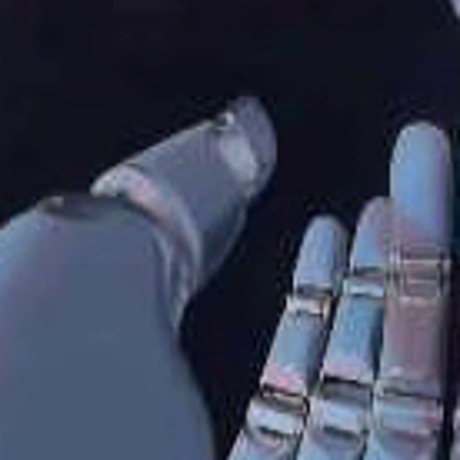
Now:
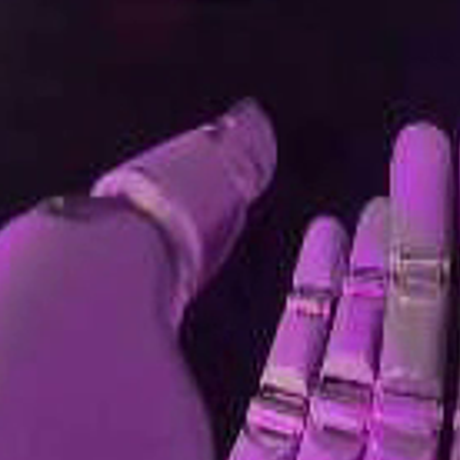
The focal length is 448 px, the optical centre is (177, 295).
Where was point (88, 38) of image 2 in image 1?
[92, 22]
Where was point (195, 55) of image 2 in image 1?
[197, 44]
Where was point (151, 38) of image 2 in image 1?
[155, 25]
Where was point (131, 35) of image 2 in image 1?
[135, 21]
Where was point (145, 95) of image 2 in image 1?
[147, 81]
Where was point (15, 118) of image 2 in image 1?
[18, 99]
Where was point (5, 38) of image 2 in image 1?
[9, 19]
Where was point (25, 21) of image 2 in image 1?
[30, 3]
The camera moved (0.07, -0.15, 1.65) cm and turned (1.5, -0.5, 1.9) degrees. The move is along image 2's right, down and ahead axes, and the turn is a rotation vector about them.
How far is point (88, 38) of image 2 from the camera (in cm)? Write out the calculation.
Same point in image 1: (92, 22)
Lens distortion: too large to triangulate
Estimated depth ≈ 96.8 cm
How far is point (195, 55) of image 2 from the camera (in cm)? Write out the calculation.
Same point in image 1: (197, 44)
Lens distortion: too large to triangulate
Estimated depth ≈ 85.2 cm
